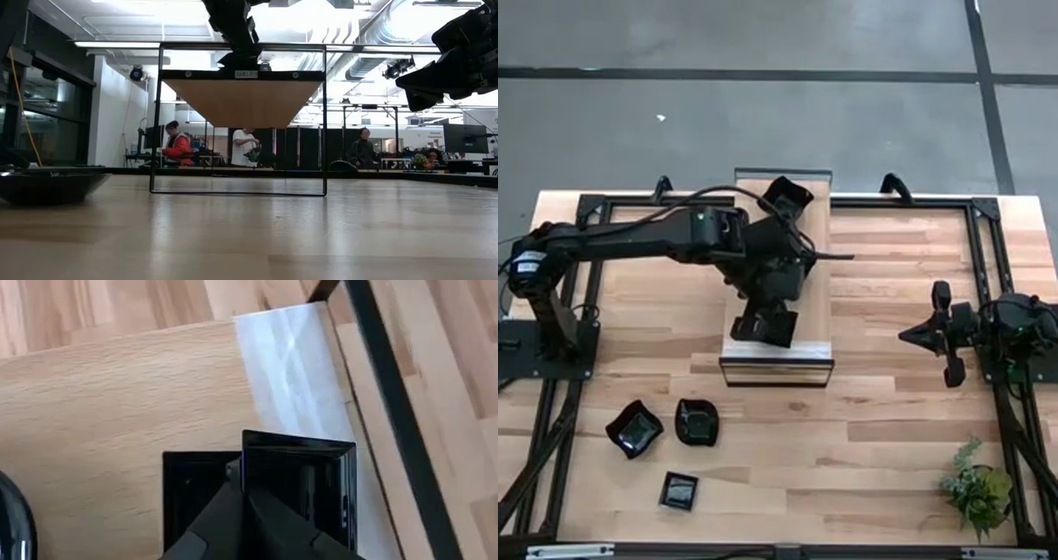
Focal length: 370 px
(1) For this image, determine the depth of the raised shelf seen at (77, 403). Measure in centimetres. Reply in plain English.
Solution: Estimated at 15.7 cm.
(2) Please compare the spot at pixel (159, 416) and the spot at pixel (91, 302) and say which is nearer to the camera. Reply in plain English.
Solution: The spot at pixel (159, 416), I think.
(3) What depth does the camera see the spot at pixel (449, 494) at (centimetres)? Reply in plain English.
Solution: I'd estimate 34.7 cm.
